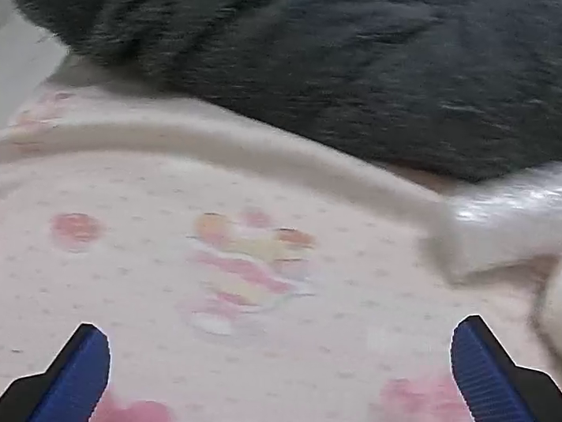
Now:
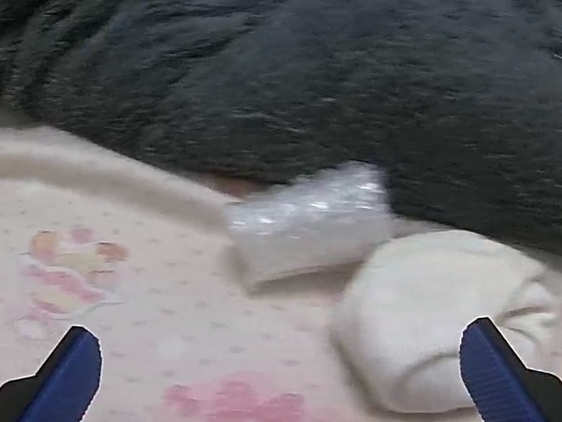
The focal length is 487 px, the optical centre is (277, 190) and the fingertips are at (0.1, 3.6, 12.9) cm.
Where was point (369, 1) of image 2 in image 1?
out of view
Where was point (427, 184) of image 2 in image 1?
out of view
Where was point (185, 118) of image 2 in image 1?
[381, 104]
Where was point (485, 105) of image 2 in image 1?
out of view
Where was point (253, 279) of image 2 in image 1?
[462, 270]
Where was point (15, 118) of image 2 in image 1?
[147, 87]
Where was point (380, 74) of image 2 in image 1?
out of view
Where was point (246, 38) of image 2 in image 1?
[440, 29]
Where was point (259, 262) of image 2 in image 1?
[472, 254]
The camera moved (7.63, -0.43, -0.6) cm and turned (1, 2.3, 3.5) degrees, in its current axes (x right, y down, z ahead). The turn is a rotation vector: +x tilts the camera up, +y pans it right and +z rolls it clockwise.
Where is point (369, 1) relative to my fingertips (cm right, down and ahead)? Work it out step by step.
Match in image 1: out of view, so can't triangulate
Depth by eye ≈ 18.9 cm
Right of the camera ≈ 3.8 cm
Down from the camera ≈ -7.8 cm
Offset = (right, down, depth) - fingertips = (3.8, -7.8, 18.9) - (0.1, 3.6, 12.9) = (3.7, -11.4, 6.0) cm
Between the fingers? no
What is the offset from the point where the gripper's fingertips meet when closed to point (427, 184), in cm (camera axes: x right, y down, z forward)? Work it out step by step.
Match in image 1: out of view, so can't triangulate
Depth by eye ≈ 18.8 cm
Right of the camera ≈ 6.0 cm
Down from the camera ≈ -0.2 cm
Offset = (right, down, depth) - fingertips = (6.0, -0.2, 18.8) - (0.1, 3.6, 12.9) = (5.9, -3.8, 5.9) cm
Between the fingers? no
